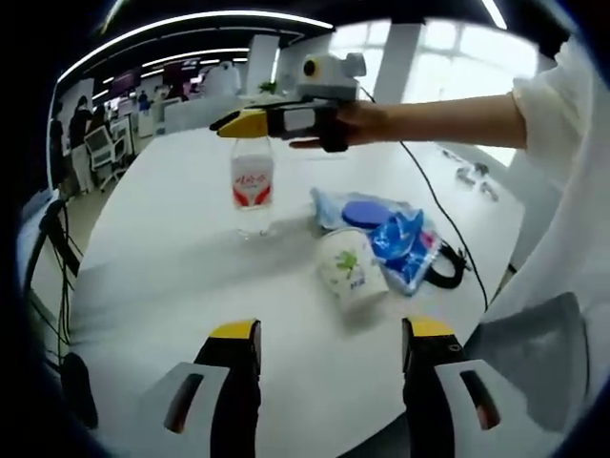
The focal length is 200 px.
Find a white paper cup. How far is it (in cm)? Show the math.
Pixel: (348, 267)
Edges: (333, 232), (364, 305)
Apparent size = √((364 - 333)² + (305 - 232)²) = 79 px
True size ≈ 8.6 cm
Depth = focal length × true size / apparent size = 200 × 8.6 / 79 = 21.8 cm
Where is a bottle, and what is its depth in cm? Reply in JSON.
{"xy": [253, 164], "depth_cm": 20.3}
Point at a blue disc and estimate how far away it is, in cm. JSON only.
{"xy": [360, 214], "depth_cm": 35.8}
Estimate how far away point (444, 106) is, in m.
0.194
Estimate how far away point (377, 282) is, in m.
0.198
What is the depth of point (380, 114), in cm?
22.6
